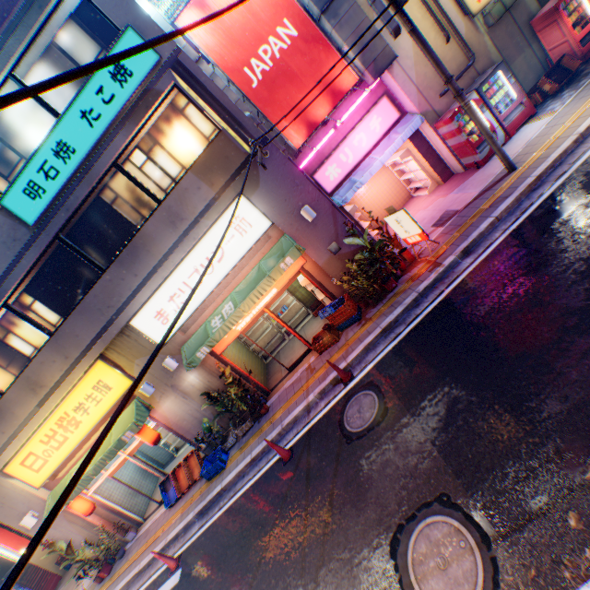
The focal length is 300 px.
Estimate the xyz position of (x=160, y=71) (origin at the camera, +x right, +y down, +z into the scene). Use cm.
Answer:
(-350, -583, 769)

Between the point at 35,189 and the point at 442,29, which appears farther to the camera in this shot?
the point at 442,29

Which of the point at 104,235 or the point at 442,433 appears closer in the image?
the point at 442,433

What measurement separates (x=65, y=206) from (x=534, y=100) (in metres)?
15.4

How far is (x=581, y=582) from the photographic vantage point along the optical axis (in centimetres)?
296

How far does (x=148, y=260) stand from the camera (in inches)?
350

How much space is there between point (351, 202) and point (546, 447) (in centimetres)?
1129

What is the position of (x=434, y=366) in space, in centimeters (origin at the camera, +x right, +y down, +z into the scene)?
(294, 150, 620)

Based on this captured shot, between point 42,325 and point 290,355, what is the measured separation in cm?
827

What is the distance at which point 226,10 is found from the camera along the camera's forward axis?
259 cm

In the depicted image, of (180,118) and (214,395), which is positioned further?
(214,395)

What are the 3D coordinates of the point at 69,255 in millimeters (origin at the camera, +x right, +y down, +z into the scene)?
(-7056, -1226, 9234)

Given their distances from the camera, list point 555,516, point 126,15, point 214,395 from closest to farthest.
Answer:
point 555,516, point 126,15, point 214,395

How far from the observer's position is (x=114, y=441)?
31.7 feet

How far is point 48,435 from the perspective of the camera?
10.2 m

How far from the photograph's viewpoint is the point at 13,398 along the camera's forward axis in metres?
9.56

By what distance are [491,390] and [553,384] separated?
85 cm

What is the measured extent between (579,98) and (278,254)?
9719mm

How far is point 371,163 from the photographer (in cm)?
1073

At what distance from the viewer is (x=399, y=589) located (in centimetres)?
406

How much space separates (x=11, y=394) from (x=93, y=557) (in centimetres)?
751

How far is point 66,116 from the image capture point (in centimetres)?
766

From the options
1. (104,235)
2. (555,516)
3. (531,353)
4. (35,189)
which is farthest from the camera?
(104,235)
